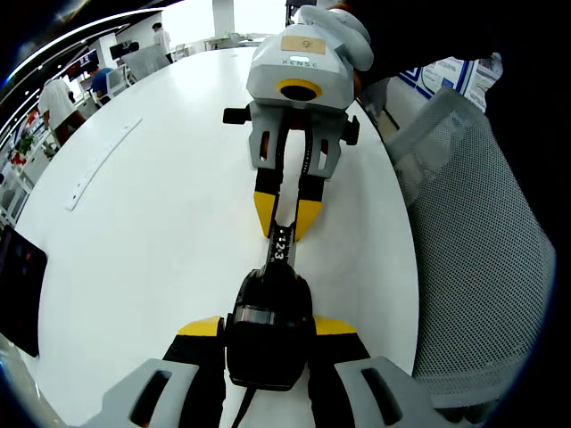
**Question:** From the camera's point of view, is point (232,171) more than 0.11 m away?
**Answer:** yes

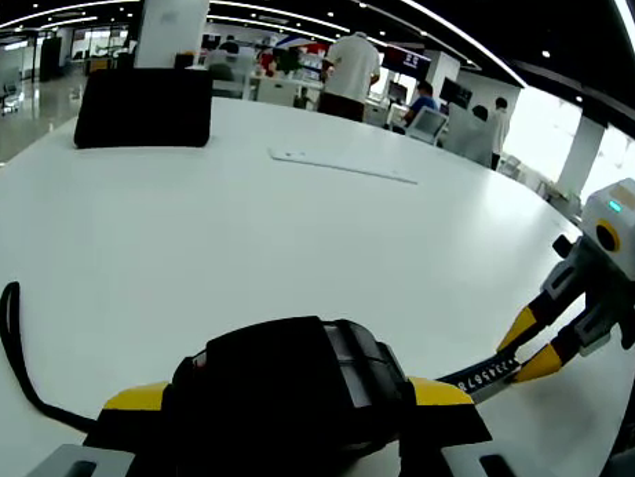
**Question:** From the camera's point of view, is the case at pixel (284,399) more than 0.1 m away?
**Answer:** no

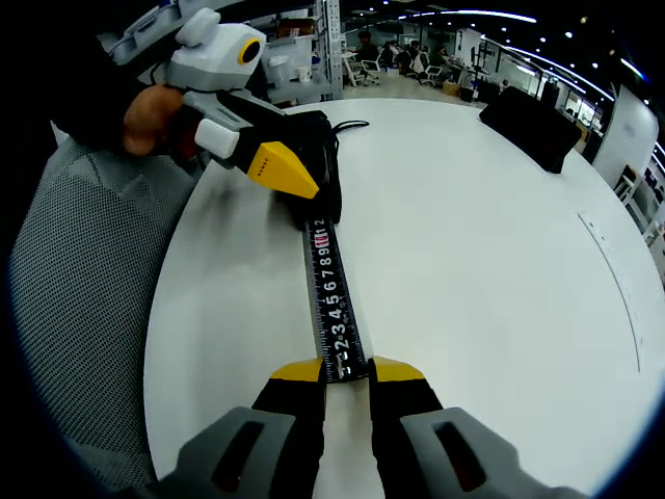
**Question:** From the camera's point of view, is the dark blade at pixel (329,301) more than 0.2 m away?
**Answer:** no

